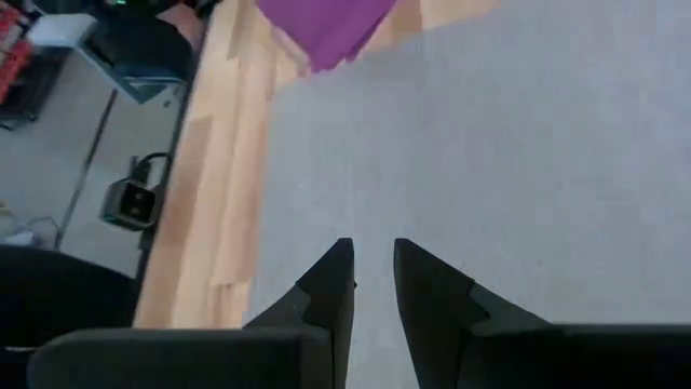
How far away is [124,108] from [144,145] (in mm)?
475

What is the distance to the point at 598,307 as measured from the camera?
0.646 ft

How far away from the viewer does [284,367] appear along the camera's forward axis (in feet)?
0.117

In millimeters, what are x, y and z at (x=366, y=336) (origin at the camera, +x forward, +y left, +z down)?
(246, -17, 99)

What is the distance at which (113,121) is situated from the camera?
2.148 m

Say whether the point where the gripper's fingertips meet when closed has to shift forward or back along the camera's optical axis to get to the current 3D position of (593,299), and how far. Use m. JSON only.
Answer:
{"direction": "forward", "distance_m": 0.090}

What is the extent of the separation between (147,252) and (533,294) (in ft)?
1.232

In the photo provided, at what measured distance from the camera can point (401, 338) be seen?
23.6cm

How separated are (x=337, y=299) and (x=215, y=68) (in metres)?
0.488

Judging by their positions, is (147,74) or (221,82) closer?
(221,82)

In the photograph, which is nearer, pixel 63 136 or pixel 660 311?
pixel 660 311

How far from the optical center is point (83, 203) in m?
1.922

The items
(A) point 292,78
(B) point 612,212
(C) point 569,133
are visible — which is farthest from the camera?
(A) point 292,78

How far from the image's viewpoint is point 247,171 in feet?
1.210

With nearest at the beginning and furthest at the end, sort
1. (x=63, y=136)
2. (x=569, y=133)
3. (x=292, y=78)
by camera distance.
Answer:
(x=569, y=133) → (x=292, y=78) → (x=63, y=136)

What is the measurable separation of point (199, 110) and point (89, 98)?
2.638 m

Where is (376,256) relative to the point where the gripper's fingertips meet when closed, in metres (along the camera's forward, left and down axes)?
(0.159, -0.015, 0.028)

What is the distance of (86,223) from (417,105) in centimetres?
209.1

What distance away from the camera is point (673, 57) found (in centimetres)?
23.4

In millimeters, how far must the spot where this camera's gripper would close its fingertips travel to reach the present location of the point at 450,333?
46

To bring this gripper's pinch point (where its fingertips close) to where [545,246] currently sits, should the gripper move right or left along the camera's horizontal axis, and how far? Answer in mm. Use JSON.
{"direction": "right", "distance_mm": 118}

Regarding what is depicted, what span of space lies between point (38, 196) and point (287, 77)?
2581 mm

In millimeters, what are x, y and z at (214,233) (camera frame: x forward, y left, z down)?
(353, 130, 39)

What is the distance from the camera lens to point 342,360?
72 millimetres

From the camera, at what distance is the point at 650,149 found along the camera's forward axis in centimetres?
21.8

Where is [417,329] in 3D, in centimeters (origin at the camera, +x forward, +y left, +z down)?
(8.4, -1.8, 3.2)
